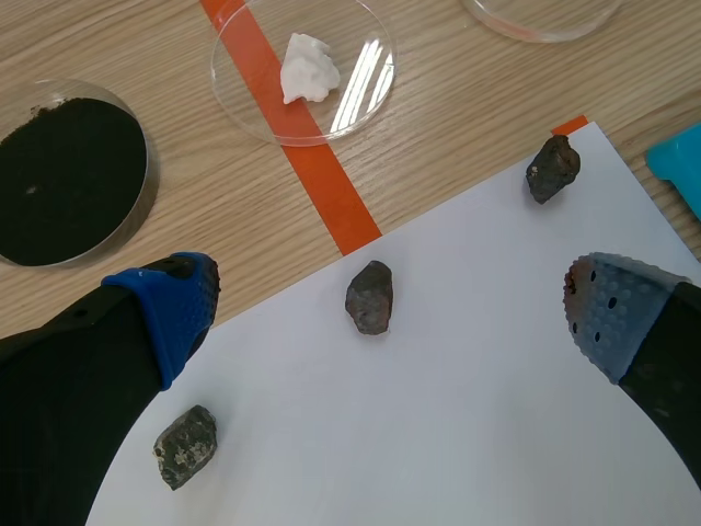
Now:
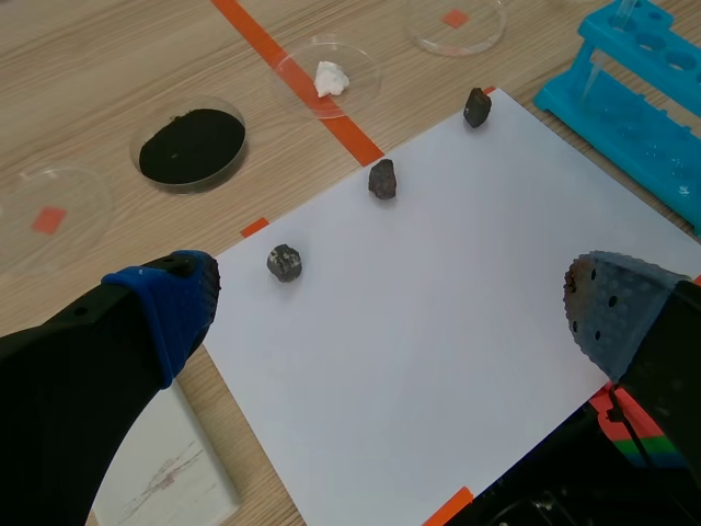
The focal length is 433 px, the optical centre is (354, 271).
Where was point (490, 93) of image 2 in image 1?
[577, 133]
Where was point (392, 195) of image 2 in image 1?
[382, 330]
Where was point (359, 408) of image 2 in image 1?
out of view
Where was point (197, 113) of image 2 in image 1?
[78, 105]
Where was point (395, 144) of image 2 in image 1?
[403, 215]
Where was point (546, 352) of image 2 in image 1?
out of view
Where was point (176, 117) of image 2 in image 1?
[42, 110]
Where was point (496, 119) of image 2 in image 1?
[580, 187]
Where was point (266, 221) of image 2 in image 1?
hidden
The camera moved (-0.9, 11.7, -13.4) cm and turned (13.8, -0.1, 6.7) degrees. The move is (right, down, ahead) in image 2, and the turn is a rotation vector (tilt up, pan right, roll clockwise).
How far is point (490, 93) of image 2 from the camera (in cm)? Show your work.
Match in image 1: (577, 133)
Lens distortion: small
Corrected for the turn = (577, 133) rotated by (-13.8, 0.1, -6.7) degrees = (556, 218)
Disparity in y = 218 - 93 = 125 px
Pixels from centre = 218 - 271 = -53 px
Depth = (focal length × move down - pixels from centre × move ahead) / disparity = (433 × 11.7 - (-53) × (-13.4)) / 125 = (5066.1 - 710.2) / 125 = 4355.9 / 125 = 34.8 cm
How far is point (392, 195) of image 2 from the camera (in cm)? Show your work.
Match in image 1: (382, 330)
Lens distortion: small
Corrected for the turn = (382, 330) rotated by (-13.8, 0.1, -6.7) degrees = (398, 438)
Disparity in y = 438 - 195 = 243 px
Pixels from centre = 438 - 271 = 167 px
Depth = (focal length × move down - pixels from centre × move ahead) / disparity = (433 × 11.7 - 167 × (-13.4)) / 243 = (5066.1 - (-2237.8)) / 243 = 7303.9 / 243 = 30.1 cm
